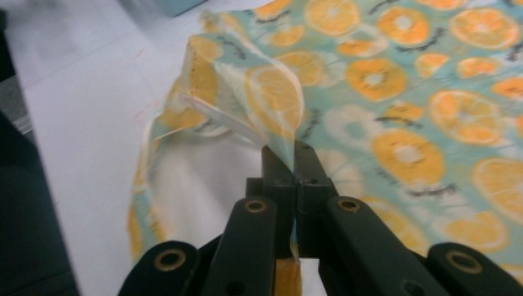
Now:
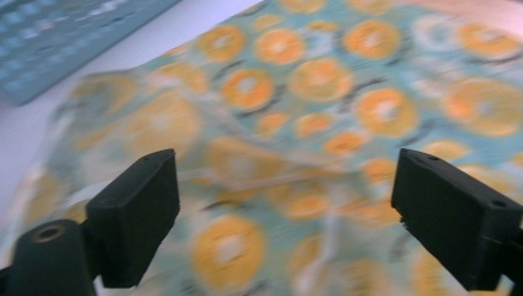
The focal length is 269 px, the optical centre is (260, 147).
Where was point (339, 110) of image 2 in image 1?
[507, 58]
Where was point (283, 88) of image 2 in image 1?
[442, 31]
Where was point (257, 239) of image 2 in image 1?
[431, 153]
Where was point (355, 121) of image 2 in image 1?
out of view
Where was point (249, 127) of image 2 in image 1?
[410, 60]
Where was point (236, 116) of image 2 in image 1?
[394, 50]
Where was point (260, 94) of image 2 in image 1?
[419, 33]
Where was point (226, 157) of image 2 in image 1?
[390, 81]
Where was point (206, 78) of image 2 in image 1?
[359, 12]
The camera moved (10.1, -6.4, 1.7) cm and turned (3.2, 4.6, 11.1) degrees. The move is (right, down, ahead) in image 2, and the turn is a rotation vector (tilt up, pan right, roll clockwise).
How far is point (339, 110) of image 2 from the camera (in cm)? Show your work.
Same point in image 1: (507, 58)
Lens distortion: small
With the camera's turn undone = (507, 58) rotated by (-3.2, -4.6, -11.1) degrees = (448, 39)
Parallax in x = 448 − 339 = 109 px
Pixels from centre = 448 − 260 = 188 px
Depth = (focal length × move right − pixels from centre × move ahead) ÷ parallax = (269 × 10.1 − 188 × 1.7) ÷ 109 = (2716.9 − 319.6) ÷ 109 = 2397.3 ÷ 109 = 22.0 cm
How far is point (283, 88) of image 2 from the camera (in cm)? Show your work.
Same point in image 1: (442, 31)
Lens distortion: small
With the camera's turn undone = (442, 31) rotated by (-3.2, -4.6, -11.1) degrees = (386, 25)
Parallax in x = 386 − 283 = 103 px
Pixels from centre = 386 − 260 = 126 px
Depth = (focal length × move right − pixels from centre × move ahead) ÷ parallax = (269 × 10.1 − 126 × 1.7) ÷ 103 = (2716.9 − 214.2) ÷ 103 = 2502.7 ÷ 103 = 24.3 cm
